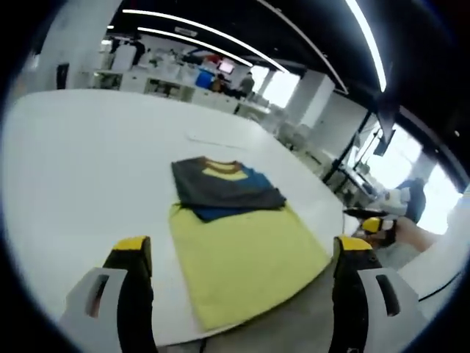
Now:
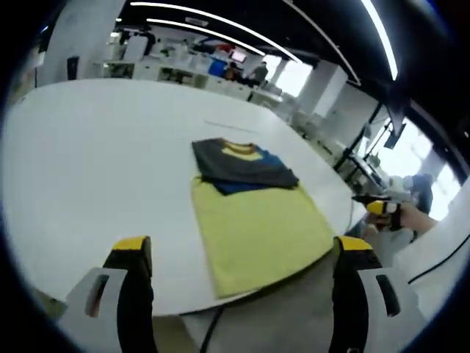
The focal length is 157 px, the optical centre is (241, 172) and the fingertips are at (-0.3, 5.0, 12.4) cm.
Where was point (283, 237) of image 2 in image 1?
[270, 265]
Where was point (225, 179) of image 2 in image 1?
[205, 205]
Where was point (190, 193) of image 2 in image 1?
[168, 222]
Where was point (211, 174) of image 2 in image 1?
[191, 200]
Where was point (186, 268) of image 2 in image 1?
[166, 302]
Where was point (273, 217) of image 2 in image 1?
[259, 244]
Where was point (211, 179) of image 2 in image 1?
[191, 205]
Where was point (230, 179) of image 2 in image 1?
[212, 205]
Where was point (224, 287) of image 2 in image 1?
[207, 321]
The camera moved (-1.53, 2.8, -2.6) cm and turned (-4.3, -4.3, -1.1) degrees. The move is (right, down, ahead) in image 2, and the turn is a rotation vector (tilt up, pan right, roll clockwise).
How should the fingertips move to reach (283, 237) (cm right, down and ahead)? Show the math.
Match in image 1: (270, 265)
Lens distortion: too large to triangulate
Depth by eye ≈ 30.9 cm
Right of the camera ≈ 9.2 cm
Down from the camera ≈ 13.9 cm
Offset = (right, down, depth) - fingertips = (9.2, 13.9, 30.9) - (-0.3, 5.0, 12.4) = (9.5, 8.9, 18.5) cm
If I closed now, would that point be between the fingertips? no
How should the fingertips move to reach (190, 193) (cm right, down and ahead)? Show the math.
Match in image 1: (168, 222)
Lens distortion: too large to triangulate
Depth by eye ≈ 30.1 cm
Right of the camera ≈ -10.2 cm
Down from the camera ≈ 4.2 cm
Offset = (right, down, depth) - fingertips = (-10.2, 4.2, 30.1) - (-0.3, 5.0, 12.4) = (-9.9, -0.8, 17.7) cm
If I closed now, would that point be between the fingertips? no
